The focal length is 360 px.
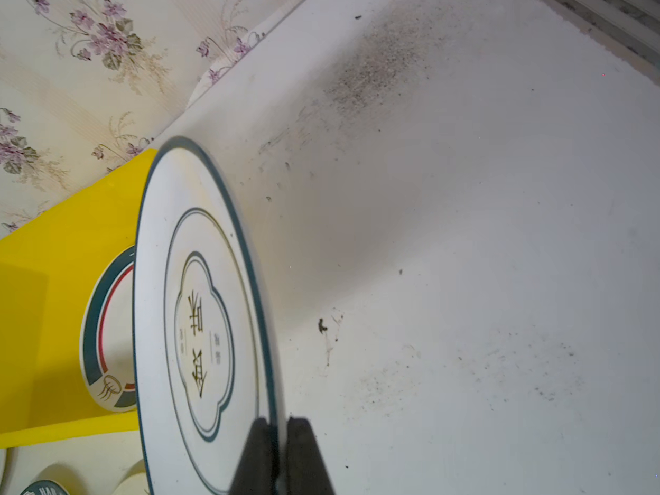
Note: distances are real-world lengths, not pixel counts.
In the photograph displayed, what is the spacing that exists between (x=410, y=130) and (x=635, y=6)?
21.2 centimetres

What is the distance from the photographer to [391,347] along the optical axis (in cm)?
30.1

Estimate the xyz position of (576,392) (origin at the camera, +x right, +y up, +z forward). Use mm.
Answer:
(152, -85, 255)

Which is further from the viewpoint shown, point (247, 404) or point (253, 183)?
point (253, 183)

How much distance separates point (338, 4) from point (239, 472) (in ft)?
1.558

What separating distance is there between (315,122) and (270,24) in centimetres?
20.8

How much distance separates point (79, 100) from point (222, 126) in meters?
0.221

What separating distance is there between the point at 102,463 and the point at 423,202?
0.435m

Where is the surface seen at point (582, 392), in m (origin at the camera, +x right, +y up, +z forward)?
(0.155, -0.085, 0.254)

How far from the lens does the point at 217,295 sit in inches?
5.41

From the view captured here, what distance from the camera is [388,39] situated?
38.3cm

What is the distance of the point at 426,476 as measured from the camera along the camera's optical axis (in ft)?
0.886

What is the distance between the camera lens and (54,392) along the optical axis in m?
0.433

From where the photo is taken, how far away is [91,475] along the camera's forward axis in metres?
0.379

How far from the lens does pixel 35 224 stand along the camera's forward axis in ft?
1.303

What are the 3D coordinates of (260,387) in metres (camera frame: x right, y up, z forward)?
(-0.023, -0.042, 0.114)

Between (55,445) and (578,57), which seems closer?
(578,57)

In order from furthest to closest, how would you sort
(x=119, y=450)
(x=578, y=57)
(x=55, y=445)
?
1. (x=55, y=445)
2. (x=119, y=450)
3. (x=578, y=57)

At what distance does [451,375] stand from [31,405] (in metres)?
0.539

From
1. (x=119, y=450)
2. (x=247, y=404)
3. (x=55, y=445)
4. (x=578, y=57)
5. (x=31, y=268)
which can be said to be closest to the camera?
(x=247, y=404)

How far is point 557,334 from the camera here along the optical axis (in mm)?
266

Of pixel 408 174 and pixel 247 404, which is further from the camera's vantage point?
pixel 408 174

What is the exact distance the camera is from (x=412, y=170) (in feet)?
1.097
